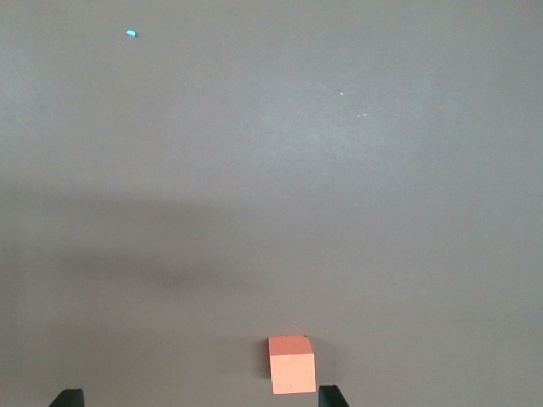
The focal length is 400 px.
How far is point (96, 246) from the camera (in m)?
0.585
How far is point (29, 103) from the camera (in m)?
0.544
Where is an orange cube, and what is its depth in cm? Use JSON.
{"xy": [291, 353], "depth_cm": 55.5}
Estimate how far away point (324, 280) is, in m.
0.579
